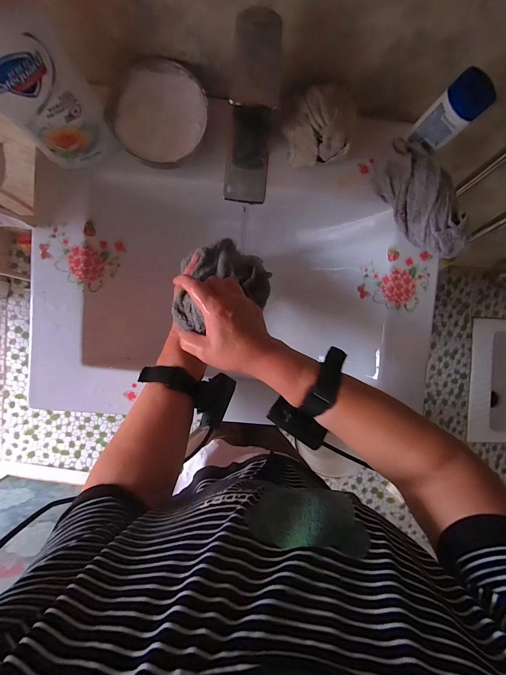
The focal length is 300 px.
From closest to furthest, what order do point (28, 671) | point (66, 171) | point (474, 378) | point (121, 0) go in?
1. point (28, 671)
2. point (121, 0)
3. point (66, 171)
4. point (474, 378)

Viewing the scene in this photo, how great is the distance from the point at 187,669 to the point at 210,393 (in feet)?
0.827

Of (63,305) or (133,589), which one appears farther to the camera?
(63,305)

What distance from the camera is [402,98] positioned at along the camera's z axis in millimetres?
414

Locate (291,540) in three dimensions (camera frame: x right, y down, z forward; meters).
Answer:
(0.026, 0.139, 0.207)

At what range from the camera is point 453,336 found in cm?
134.5

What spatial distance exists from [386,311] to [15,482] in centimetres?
144.1

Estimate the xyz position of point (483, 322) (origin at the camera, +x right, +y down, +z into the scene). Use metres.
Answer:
(1.026, -0.065, 1.348)

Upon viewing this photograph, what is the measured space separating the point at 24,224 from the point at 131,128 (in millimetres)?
199

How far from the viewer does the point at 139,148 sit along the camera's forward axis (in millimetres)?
391

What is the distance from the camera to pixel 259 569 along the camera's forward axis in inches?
7.34

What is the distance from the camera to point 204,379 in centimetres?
41.0

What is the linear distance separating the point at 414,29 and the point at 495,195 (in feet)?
1.721

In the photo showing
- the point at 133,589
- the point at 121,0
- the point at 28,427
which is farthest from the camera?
the point at 28,427

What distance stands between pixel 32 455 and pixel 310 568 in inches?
56.63

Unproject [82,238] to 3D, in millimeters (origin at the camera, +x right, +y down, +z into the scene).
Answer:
(-246, -144, 437)

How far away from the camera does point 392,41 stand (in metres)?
0.333

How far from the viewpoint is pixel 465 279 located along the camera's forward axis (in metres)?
1.324

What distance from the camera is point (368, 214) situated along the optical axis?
1.524 ft

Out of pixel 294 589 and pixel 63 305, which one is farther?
pixel 63 305

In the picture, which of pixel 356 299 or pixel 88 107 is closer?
pixel 88 107

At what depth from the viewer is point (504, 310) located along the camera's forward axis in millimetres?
1353

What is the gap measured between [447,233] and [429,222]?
0.090 ft
